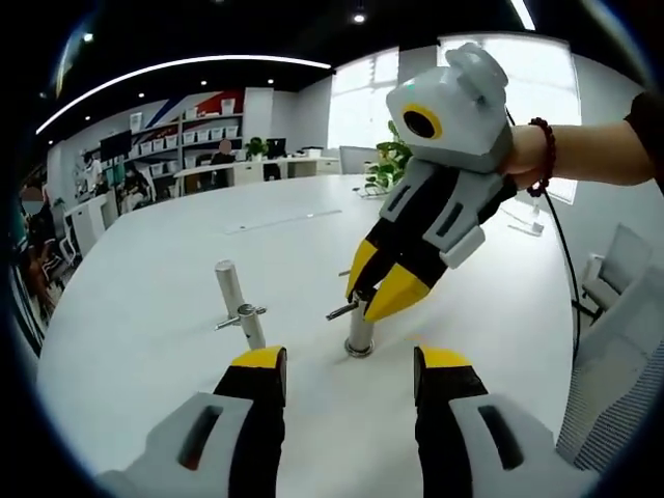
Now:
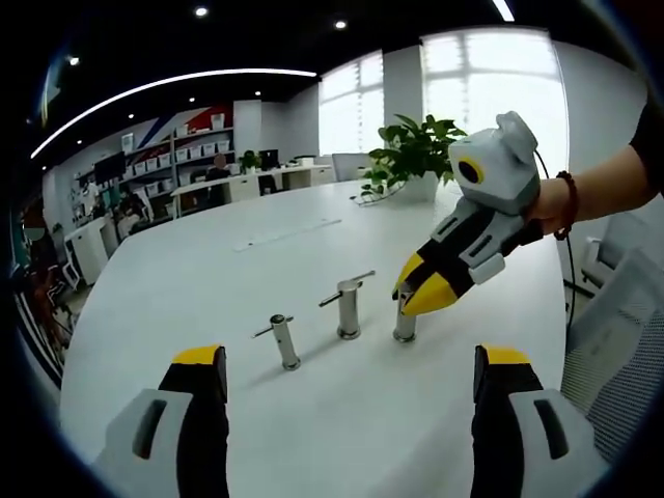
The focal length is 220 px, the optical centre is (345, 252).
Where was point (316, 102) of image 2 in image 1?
[329, 94]
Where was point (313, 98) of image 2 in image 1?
[326, 90]
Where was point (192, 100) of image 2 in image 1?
[204, 83]
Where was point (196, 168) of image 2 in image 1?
[202, 152]
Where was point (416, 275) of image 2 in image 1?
moved
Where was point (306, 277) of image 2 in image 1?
[295, 266]
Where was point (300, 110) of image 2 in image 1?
[311, 101]
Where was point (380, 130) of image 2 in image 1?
[390, 123]
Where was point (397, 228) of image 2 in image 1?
hidden
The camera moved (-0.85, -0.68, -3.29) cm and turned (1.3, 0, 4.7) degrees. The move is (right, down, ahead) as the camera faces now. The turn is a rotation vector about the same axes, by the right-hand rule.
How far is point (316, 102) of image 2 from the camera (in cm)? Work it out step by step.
In image 1: (329, 94)
Lens distortion: too large to triangulate
Depth ≈ 392.0 cm
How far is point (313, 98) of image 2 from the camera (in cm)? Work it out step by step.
In image 1: (326, 90)
Lens distortion: too large to triangulate
Depth ≈ 395.7 cm
